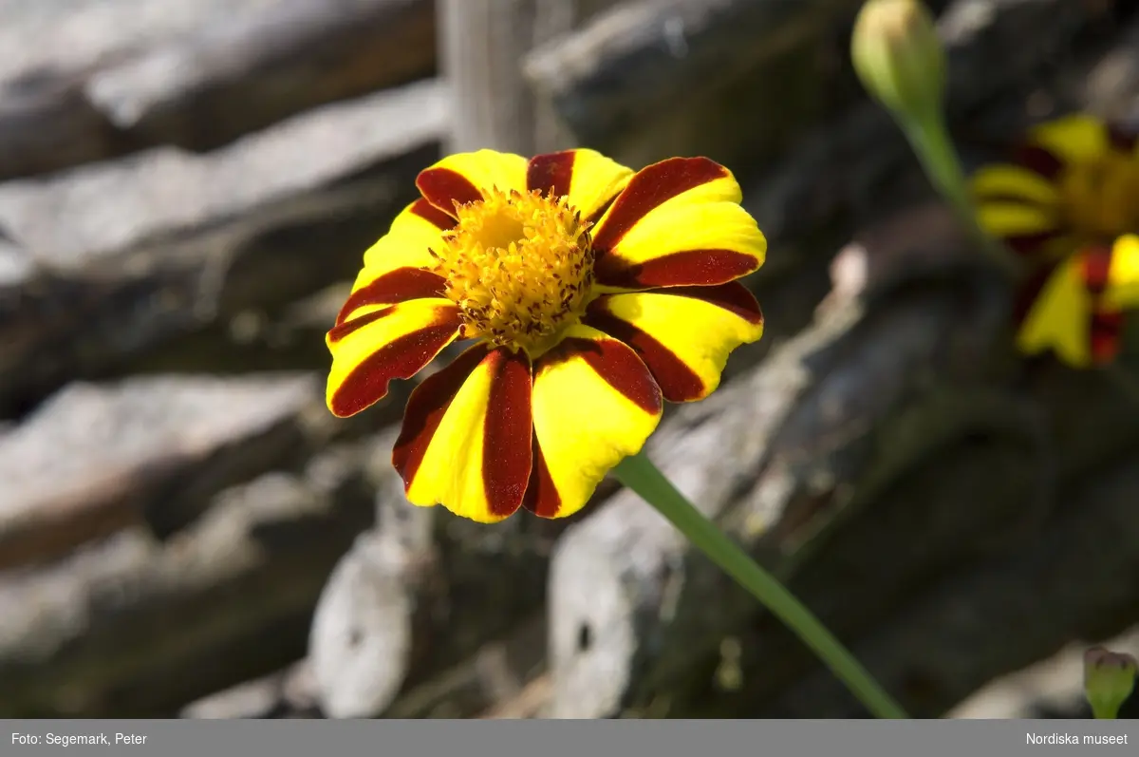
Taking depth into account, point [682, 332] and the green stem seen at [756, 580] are 2.9 cm apart.
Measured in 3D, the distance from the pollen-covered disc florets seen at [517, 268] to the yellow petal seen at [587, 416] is 1.7 cm.
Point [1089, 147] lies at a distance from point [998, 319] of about 2.8 cm.
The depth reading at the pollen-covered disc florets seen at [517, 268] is 16.1 cm.
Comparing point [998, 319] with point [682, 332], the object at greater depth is point [998, 319].
